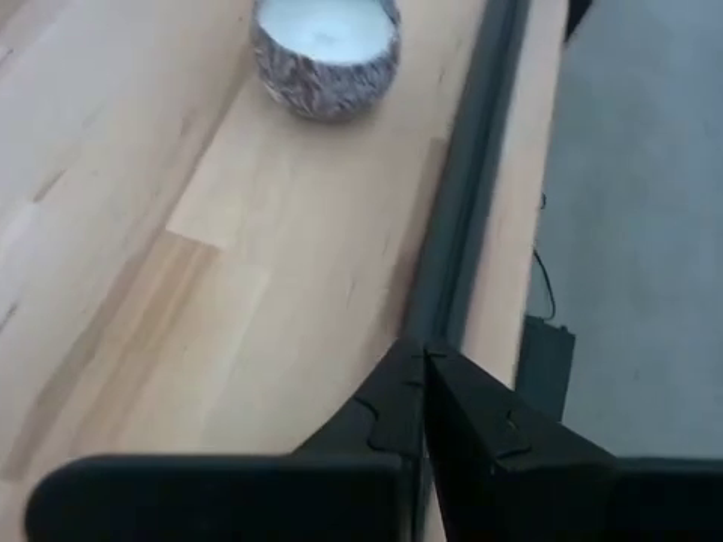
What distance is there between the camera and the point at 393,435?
0.206 feet

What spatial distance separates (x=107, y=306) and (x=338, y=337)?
81 millimetres

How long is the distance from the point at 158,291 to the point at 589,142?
1.55m

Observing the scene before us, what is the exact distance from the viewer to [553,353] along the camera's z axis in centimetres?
57.1

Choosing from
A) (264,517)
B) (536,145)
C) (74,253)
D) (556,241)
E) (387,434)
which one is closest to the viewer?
(264,517)

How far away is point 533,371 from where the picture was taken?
21.93 inches

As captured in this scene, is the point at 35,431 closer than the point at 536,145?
Yes

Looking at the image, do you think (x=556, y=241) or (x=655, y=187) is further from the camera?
(x=655, y=187)

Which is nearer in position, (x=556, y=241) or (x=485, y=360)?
(x=485, y=360)

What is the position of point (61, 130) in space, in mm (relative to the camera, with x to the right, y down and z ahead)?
(-120, -56, 198)

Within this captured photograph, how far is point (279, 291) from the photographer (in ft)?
0.60

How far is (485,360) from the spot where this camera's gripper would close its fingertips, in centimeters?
7.4

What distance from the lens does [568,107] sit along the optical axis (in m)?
1.51

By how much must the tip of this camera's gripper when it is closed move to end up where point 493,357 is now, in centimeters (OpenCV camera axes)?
(3.5, 1.3, 6.9)

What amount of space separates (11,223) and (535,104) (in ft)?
0.76

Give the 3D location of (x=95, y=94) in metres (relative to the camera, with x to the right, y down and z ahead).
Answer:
(-0.112, -0.075, 0.208)

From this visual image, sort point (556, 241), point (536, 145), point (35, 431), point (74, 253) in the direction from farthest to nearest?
point (556, 241), point (536, 145), point (74, 253), point (35, 431)

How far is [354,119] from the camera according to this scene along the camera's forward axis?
22.2 cm

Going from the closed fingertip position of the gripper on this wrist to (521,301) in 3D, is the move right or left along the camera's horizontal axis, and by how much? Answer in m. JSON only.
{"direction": "right", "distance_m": 0.051}

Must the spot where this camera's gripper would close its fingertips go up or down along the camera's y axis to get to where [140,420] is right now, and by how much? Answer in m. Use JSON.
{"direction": "down", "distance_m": 0.029}

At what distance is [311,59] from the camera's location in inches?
7.39

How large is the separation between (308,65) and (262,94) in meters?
0.04

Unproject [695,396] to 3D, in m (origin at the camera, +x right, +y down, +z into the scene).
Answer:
(0.813, 0.306, 1.160)

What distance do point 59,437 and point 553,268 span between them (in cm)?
123.7

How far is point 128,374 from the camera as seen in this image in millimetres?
163

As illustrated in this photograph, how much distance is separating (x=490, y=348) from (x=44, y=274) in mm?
160

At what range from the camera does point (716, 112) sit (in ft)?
5.36
